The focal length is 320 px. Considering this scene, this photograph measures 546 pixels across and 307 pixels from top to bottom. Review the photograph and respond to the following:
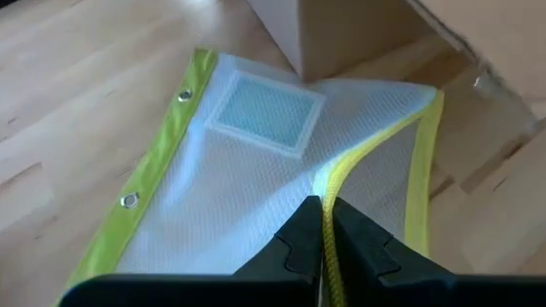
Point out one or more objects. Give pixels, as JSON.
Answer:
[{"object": "yellow-edged mesh pouch", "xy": [259, 172]}]

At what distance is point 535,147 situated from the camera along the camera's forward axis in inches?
10.50

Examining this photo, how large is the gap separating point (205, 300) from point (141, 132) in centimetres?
30.7

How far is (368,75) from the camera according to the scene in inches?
12.35

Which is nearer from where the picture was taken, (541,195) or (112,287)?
(112,287)

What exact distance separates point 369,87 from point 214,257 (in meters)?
0.211

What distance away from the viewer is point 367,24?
26.8 cm

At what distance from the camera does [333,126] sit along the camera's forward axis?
0.293 metres

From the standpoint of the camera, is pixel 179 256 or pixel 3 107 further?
pixel 3 107

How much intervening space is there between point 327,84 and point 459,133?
13.2 centimetres

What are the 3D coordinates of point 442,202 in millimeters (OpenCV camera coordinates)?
(143, 41, 258)

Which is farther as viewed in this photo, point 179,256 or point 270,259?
point 179,256

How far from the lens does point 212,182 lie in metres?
0.282

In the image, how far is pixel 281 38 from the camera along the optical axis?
0.308 metres

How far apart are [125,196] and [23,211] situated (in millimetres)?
94

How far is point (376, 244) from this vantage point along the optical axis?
69mm

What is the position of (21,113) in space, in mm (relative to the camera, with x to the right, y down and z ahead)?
(-259, -41, 338)

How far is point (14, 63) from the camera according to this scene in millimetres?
367
